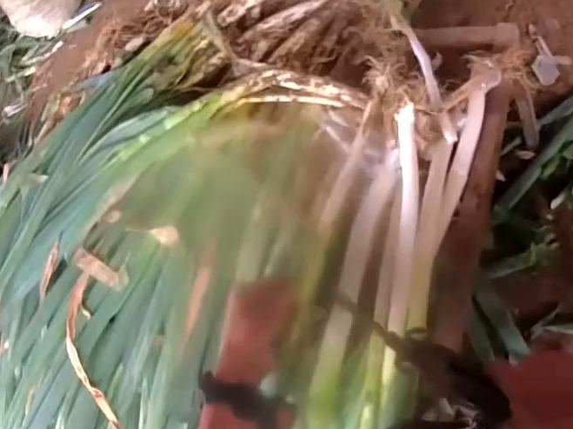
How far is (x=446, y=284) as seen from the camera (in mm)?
588

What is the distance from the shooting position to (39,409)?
22.81 inches

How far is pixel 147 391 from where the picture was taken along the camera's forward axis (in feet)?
2.006

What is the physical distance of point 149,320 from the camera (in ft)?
2.091

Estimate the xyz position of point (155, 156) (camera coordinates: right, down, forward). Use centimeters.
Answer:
(-17.3, -7.7, 68.5)

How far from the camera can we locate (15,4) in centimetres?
210.0

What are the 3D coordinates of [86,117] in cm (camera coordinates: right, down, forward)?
(-28.8, -13.9, 71.7)

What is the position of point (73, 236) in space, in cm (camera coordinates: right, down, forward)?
(-28.5, 2.5, 67.2)

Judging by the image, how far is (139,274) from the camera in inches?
25.32

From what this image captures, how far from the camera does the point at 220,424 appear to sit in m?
0.431

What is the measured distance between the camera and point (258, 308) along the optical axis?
53.9 cm

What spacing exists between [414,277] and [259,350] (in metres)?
0.197

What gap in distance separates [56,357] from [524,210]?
31.53 inches

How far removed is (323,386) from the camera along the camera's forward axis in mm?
581
